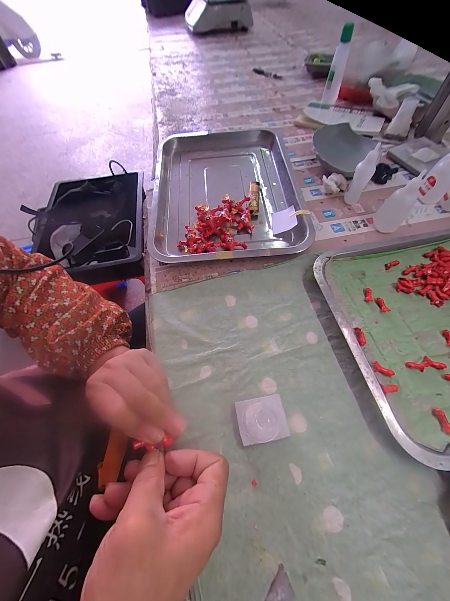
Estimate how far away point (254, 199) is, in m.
0.401
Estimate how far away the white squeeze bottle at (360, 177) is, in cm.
36.9
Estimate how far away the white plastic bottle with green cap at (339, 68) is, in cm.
53.8
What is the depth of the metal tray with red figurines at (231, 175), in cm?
42.1
